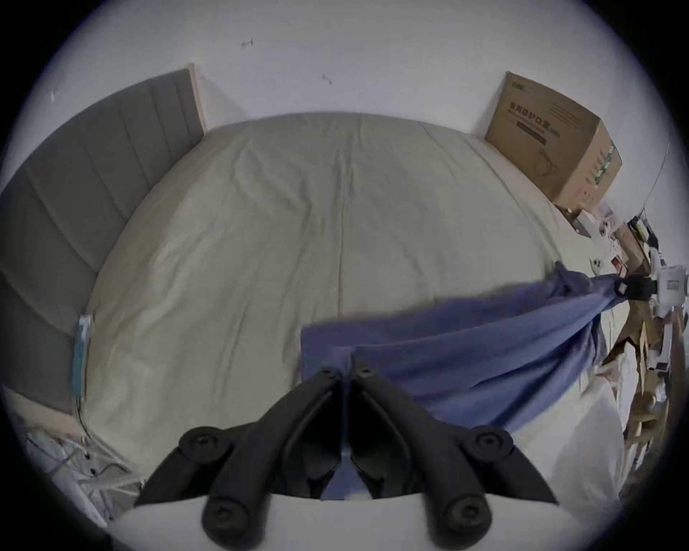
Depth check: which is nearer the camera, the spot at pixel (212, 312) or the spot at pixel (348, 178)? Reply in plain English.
Of the spot at pixel (212, 312) and the spot at pixel (348, 178), nearest the camera position is the spot at pixel (212, 312).
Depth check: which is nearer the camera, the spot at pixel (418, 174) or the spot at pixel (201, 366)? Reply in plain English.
Of the spot at pixel (418, 174) and the spot at pixel (201, 366), nearest the camera position is the spot at pixel (201, 366).
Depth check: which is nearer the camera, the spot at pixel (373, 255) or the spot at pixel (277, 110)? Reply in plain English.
Of the spot at pixel (373, 255) and the spot at pixel (277, 110), nearest the camera position is the spot at pixel (373, 255).
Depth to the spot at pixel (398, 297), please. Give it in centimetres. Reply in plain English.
The picture puts the spot at pixel (398, 297) at a depth of 24.5 centimeters.
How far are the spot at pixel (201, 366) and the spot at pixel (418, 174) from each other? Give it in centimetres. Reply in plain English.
The real-world distance between the spot at pixel (201, 366) and the spot at pixel (418, 174) is approximately 53.3 centimeters.
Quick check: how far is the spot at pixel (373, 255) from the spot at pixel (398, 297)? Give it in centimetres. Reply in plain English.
The spot at pixel (373, 255) and the spot at pixel (398, 297) are 7.0 centimeters apart.
